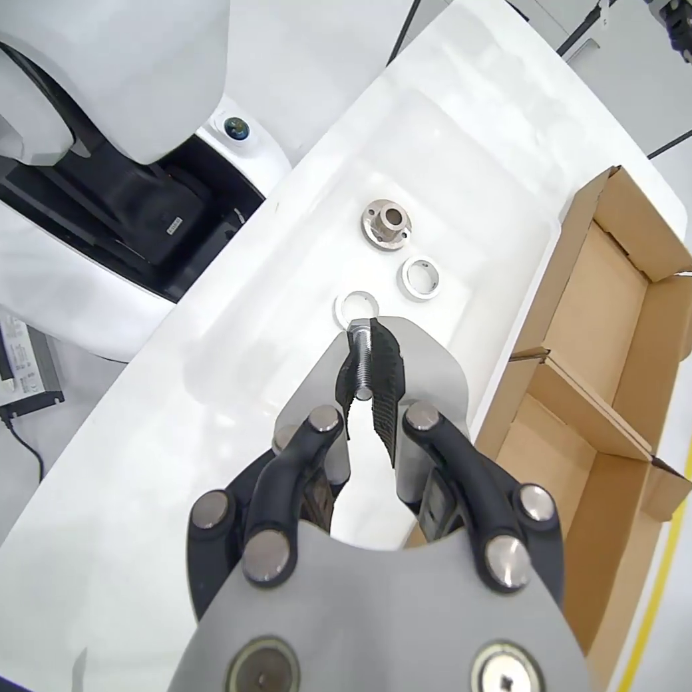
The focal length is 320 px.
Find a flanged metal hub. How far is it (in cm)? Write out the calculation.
Location: (384, 226)
Opposite edges: (364, 210), (407, 239)
Size in the image = sqrt((407 - 364)^2 + (239 - 210)^2) = 52 px
Actual size ≈ 5.4 cm
Depth = focal length * actual size / size in the image = 320 * 5.4 / 52 = 33.2 cm
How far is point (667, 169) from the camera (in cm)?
191.6
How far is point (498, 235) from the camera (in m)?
0.398
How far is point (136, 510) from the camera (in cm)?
23.7
